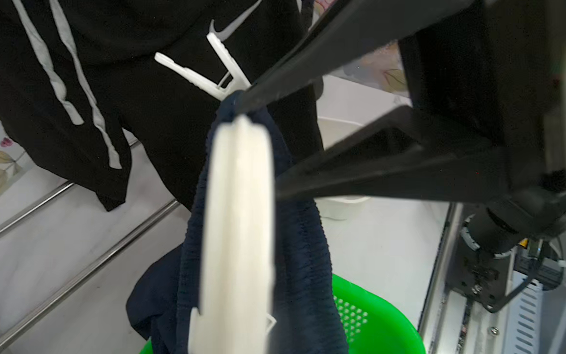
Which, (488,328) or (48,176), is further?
(48,176)

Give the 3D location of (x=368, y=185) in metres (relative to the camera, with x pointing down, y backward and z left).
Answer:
(0.004, -0.131, -0.031)

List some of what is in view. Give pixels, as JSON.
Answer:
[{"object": "white hanger", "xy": [235, 262]}]

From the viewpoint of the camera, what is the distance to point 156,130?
419 mm

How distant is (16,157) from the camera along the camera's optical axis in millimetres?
573

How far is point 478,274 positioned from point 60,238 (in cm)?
63.5

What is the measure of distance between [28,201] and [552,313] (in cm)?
82.2

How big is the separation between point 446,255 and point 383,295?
12.2cm

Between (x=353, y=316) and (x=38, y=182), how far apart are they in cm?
57.5

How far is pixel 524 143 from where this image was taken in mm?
116

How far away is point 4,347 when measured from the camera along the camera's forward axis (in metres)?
0.344

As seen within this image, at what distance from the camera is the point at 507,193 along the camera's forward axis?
12.2cm

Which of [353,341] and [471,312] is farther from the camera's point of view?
[471,312]

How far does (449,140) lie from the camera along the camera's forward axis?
0.431ft

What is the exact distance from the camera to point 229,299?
3.21 inches

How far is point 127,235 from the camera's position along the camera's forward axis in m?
0.477

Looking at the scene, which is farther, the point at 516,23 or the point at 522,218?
the point at 522,218

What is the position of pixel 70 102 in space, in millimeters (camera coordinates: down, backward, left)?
(-86, -376, 263)
